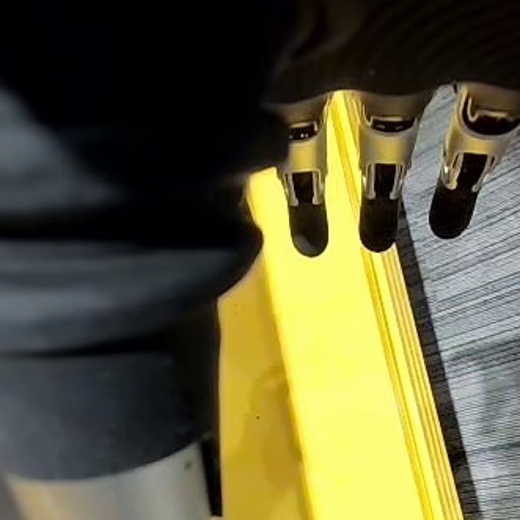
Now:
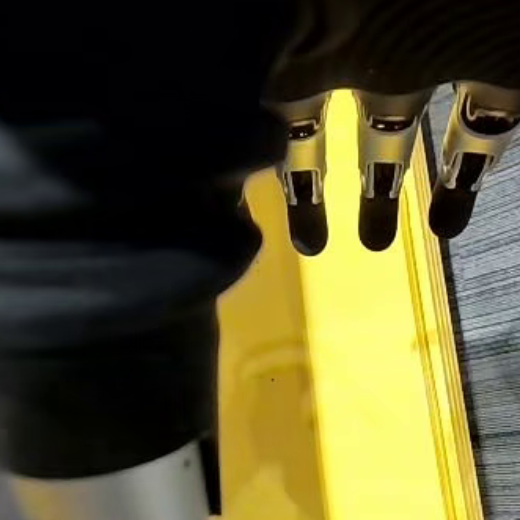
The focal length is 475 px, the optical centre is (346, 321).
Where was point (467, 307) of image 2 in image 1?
[442, 327]
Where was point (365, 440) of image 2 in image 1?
[347, 469]
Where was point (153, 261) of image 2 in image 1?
on the gripper
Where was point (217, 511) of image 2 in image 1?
on the gripper
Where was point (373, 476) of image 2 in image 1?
[358, 504]
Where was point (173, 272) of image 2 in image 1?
on the gripper
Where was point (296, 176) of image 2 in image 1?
on the gripper
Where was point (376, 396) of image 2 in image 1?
[354, 425]
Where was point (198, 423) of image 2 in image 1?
on the gripper
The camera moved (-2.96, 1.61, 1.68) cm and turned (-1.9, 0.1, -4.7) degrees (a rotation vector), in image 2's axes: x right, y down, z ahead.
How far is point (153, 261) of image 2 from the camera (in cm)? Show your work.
In image 1: it moves with the camera, so can't triangulate
Estimated depth: about 5.6 cm
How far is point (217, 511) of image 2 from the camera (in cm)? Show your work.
In image 1: it moves with the camera, so can't triangulate
Estimated depth: about 8.6 cm
